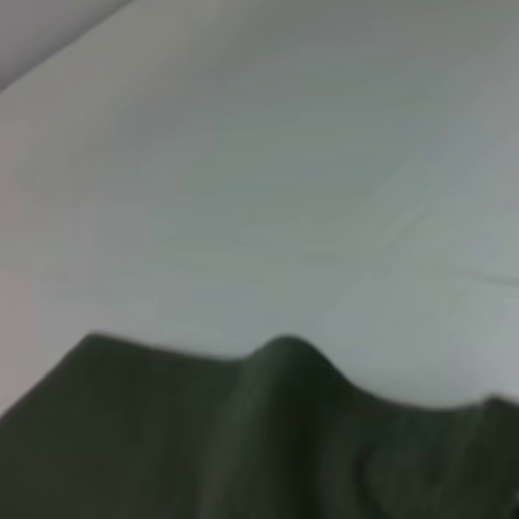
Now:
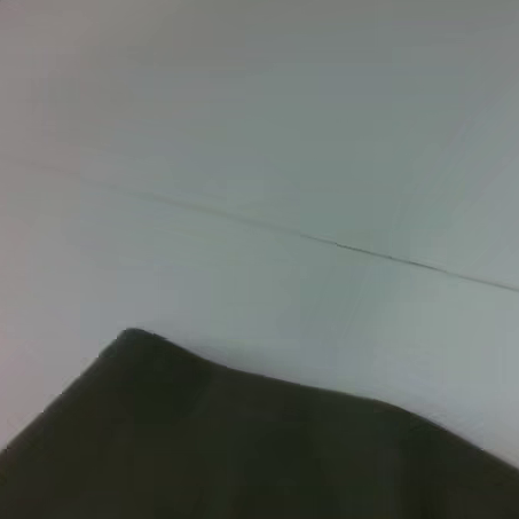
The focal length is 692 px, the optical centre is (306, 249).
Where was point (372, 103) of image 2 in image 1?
[317, 142]
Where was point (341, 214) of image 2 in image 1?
[286, 234]
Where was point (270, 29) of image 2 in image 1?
[232, 92]
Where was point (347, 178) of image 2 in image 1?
[292, 204]
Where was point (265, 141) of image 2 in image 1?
[223, 183]
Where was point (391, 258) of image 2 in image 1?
[326, 264]
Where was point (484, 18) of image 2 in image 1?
[417, 62]
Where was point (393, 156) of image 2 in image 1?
[332, 182]
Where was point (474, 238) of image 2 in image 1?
[398, 240]
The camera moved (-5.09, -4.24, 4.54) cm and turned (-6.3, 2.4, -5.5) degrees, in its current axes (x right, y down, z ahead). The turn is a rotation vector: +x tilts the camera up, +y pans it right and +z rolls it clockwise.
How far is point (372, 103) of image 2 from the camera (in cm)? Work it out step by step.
Same point in image 1: (317, 142)
Lens distortion: small
Without the rotation = (317, 142) rotated by (6.3, -2.4, 5.5) degrees = (302, 63)
Shift in x = 302 - 372 = -70 px
Pixels from centre = 302 - 306 = -4 px
Depth = (focal length * move right - pixels from centre * move ahead) / shift = (692 * (-5.09) - (-4) * 4.54) / (-70) = (-3522.28 - (-18.16)) / (-70) = -3504.12 / (-70) = 50.1 cm
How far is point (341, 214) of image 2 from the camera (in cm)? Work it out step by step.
Same point in image 1: (286, 234)
Lens distortion: small
Without the rotation = (286, 234) rotated by (6.3, -2.4, 5.5) degrees = (262, 154)
Shift in x = 262 - 341 = -79 px
Pixels from centre = 262 - 306 = -44 px
Depth = (focal length * move right - pixels from centre * move ahead) / shift = (692 * (-5.09) - (-44) * 4.54) / (-79) = (-3522.28 - (-199.76)) / (-79) = -3322.52 / (-79) = 42.1 cm
